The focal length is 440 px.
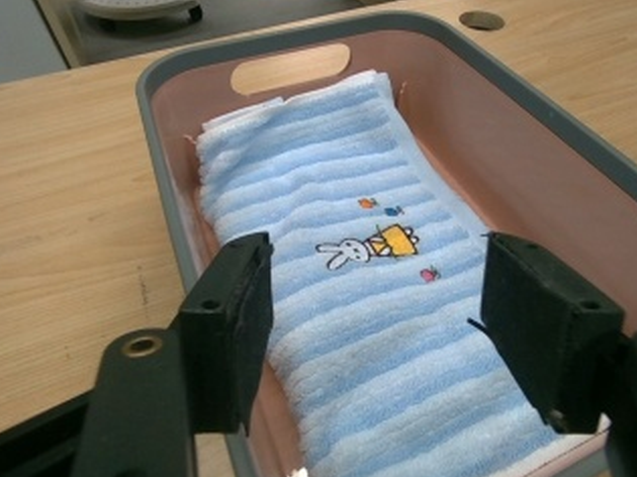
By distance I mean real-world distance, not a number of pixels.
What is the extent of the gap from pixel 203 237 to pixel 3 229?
0.448ft

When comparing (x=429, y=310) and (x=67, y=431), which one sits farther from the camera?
(x=429, y=310)

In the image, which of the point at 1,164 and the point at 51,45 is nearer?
the point at 1,164

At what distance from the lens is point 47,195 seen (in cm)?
31.2

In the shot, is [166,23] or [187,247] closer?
[187,247]

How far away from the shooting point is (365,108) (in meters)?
0.298

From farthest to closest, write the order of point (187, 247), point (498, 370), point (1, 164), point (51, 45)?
point (51, 45) → point (1, 164) → point (498, 370) → point (187, 247)

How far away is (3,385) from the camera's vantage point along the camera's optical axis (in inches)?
8.81

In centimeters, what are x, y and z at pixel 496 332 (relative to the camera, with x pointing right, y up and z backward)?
(3.9, -2.1, -9.5)

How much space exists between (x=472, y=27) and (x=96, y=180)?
0.402 metres

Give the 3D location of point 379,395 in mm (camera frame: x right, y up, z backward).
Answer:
(26, -68, -188)

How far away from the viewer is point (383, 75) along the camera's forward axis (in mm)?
304

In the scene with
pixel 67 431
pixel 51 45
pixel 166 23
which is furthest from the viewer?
pixel 166 23

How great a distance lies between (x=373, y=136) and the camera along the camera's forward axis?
297 mm

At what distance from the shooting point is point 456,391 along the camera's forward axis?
18.9cm

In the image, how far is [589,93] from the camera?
38.2 centimetres

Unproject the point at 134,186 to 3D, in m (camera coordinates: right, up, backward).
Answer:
(-0.130, 0.037, -0.315)

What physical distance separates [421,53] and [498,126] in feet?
0.266

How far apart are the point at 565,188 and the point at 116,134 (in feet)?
1.058

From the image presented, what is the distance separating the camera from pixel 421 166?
0.286 m

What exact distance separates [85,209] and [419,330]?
23.5cm

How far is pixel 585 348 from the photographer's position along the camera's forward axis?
0.229 ft

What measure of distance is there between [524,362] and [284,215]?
7.45 inches
